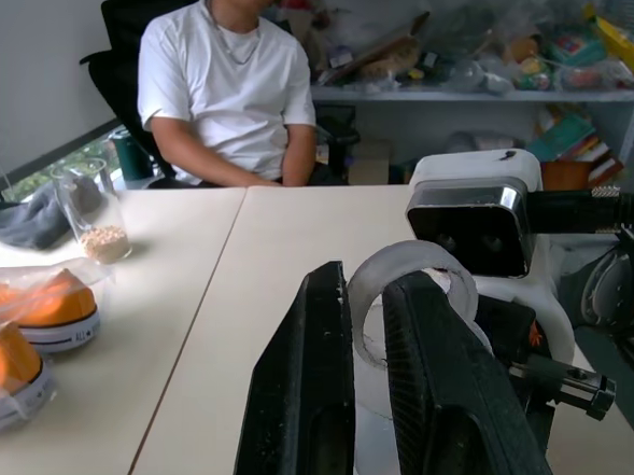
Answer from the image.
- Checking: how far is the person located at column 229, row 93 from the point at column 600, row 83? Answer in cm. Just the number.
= 122.0
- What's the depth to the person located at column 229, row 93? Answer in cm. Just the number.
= 95.3
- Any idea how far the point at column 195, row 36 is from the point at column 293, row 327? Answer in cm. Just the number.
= 99.8
